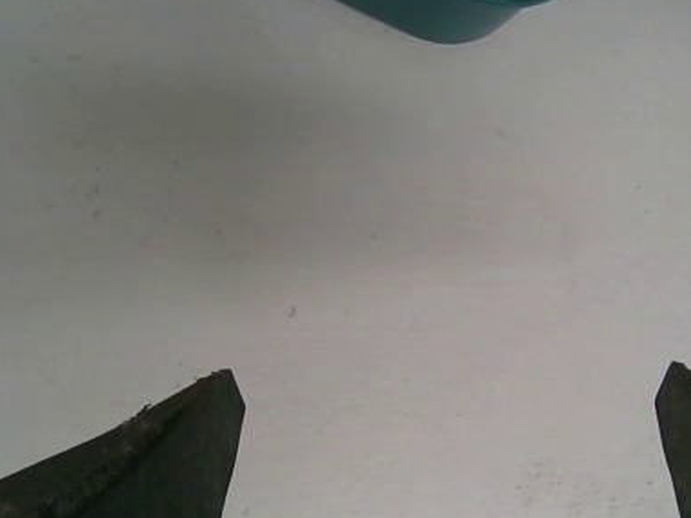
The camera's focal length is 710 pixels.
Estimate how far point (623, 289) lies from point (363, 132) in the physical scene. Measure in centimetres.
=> Around 13.8 cm.
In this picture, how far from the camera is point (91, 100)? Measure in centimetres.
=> 27.2 cm.
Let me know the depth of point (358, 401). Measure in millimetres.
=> Roughly 279 mm from the viewpoint.
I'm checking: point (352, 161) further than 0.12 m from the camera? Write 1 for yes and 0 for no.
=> 1
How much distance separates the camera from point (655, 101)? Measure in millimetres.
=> It's 333 mm away.
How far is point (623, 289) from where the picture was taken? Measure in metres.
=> Roughly 0.314 m from the viewpoint.
